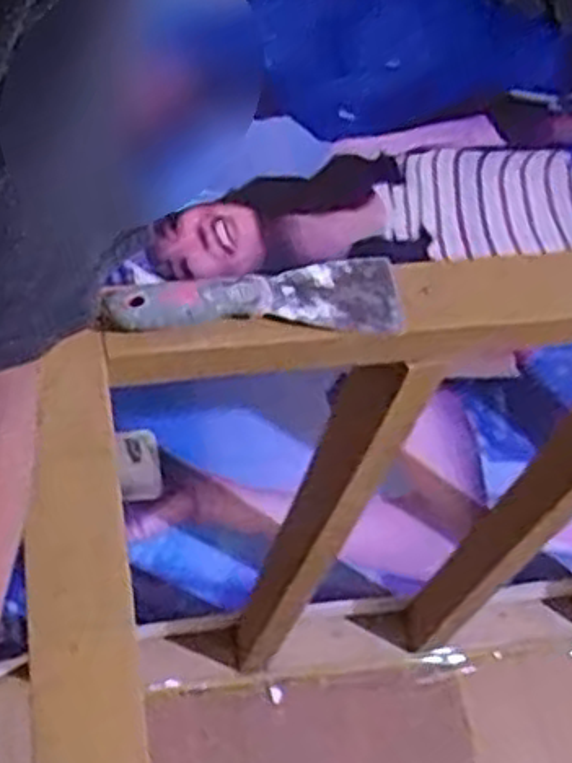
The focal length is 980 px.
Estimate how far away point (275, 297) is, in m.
0.650
